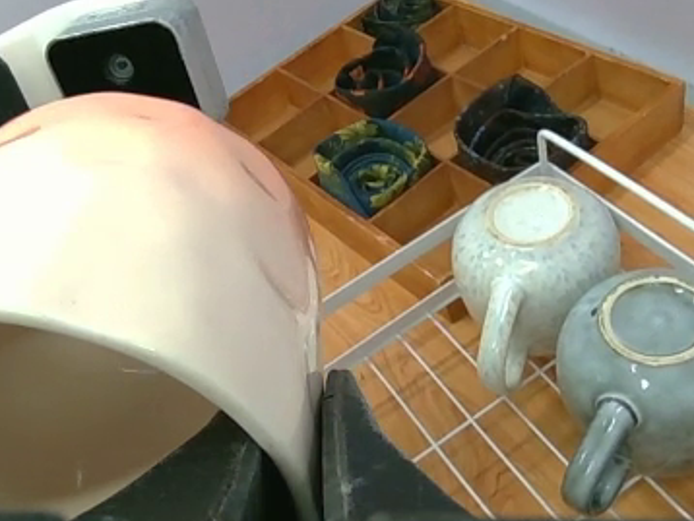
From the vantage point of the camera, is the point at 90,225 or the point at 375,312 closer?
the point at 90,225

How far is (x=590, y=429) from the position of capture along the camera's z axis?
34.8cm

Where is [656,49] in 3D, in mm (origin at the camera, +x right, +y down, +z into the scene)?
(280, -191, 692)

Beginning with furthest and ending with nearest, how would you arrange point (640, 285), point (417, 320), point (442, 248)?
1. point (442, 248)
2. point (417, 320)
3. point (640, 285)

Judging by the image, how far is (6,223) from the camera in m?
0.104

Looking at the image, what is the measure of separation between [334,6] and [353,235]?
0.385 m

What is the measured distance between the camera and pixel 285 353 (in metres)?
0.116

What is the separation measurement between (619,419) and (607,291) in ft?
0.223

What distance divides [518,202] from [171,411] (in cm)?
31.6

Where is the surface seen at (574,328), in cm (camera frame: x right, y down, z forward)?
(11.4, 3.4, 37.8)

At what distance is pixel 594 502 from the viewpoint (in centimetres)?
37.2

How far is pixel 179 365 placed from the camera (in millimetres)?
95

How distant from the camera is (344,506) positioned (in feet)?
0.259

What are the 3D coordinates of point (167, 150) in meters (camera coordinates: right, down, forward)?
(-0.031, -0.019, 0.132)

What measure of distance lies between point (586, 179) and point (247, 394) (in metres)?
0.514

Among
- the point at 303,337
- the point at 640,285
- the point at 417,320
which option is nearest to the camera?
the point at 303,337

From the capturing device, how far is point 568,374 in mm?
373

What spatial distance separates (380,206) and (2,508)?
46.7cm

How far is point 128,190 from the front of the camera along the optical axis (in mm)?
117

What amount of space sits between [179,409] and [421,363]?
1.296 feet

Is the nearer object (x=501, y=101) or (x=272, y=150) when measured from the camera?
(x=501, y=101)

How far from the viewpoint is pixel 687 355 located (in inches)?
13.45

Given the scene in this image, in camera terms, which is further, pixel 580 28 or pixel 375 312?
pixel 580 28
